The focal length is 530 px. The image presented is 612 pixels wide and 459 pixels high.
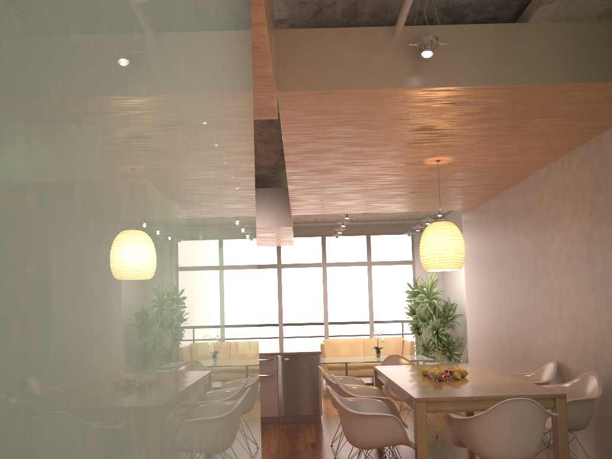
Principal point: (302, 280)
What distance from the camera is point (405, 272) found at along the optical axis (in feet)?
39.1

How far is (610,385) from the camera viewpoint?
14.0 feet

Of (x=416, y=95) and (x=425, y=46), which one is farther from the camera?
(x=416, y=95)

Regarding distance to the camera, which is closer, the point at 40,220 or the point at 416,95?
the point at 40,220

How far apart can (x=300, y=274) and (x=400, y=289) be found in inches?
89.6

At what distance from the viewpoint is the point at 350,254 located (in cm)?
1194

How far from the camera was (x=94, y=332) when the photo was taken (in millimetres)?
288

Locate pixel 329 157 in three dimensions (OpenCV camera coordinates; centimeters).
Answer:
(25, -111, 474)

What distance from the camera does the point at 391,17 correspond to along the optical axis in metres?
3.58

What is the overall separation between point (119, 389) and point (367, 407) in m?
4.02

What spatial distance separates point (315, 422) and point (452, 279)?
18.5ft

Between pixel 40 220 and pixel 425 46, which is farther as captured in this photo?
pixel 425 46

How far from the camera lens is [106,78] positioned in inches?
12.5

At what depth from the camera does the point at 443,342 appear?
33.7ft

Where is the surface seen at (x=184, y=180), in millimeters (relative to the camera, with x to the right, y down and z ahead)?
(-118, -100, 530)

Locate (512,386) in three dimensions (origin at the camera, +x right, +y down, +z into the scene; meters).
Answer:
(1.58, 0.79, 3.97)

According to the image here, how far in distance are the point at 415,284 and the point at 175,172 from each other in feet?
36.7

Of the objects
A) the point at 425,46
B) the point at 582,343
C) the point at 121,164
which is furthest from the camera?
the point at 582,343

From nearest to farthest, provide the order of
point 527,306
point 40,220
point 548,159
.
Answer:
point 40,220
point 548,159
point 527,306

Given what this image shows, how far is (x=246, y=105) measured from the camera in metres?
1.21

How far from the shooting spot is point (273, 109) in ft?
10.3

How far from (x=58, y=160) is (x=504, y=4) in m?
3.94

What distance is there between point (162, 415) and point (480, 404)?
350 centimetres
